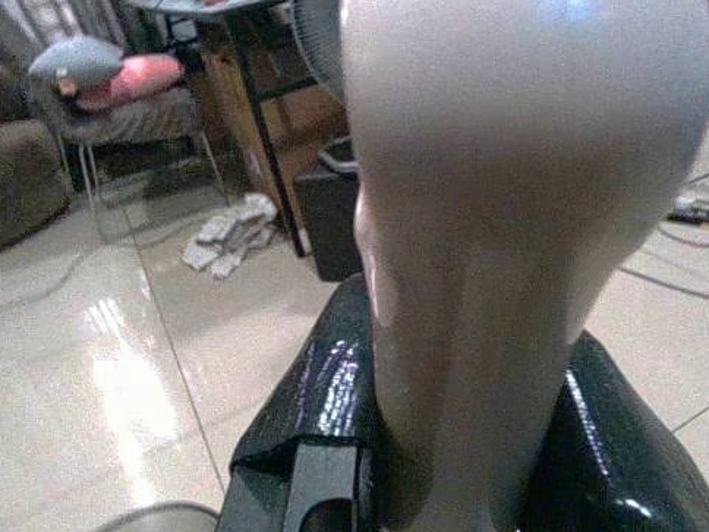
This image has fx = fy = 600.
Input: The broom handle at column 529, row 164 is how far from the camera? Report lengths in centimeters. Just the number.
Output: 5.4
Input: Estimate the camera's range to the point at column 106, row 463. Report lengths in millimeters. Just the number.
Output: 1091
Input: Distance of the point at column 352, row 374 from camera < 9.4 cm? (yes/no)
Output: yes
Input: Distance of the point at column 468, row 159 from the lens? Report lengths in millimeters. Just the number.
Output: 55
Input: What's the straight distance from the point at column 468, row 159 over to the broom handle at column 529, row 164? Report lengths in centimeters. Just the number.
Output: 0.6
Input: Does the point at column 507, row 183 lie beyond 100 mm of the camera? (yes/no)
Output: no
